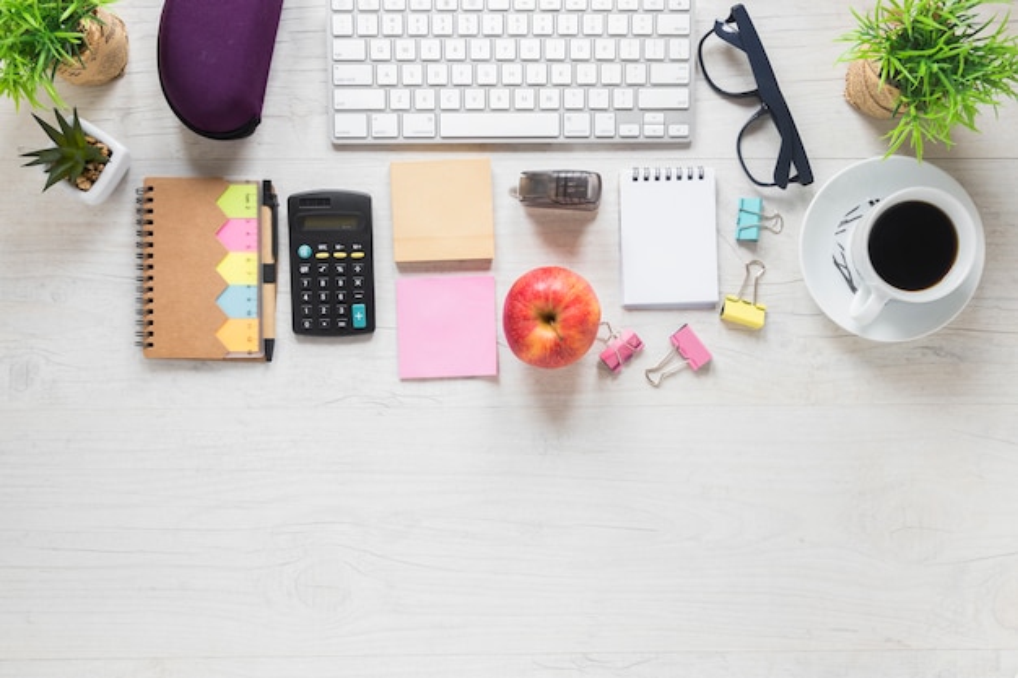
Q: Depth reading at the black calculator @ <330, 264> in m? A rough figure will do.
A: roughly 1.01 m
Q: Tell me how far into the scene the brown spiral notebook @ <207, 269> sits, measured from the camera. (Unit: m) A rough figure will do.
A: roughly 1.01 m
Q: Find the real distance, not the image one, between the white spiral notepad @ <669, 238> and the brown spiral notebook @ <207, 269>. (Unit: m) A rough figure will do.
A: roughly 0.36 m
Q: The keyboard key @ <500, 126> is how far from the camera in m? A rough figure will do.
A: roughly 1.01 m
Q: what is distance between the white coffee cup @ <911, 251> and the white saucer @ <856, 202>
(Unit: m) A rough figure will do.
A: roughly 0.07 m
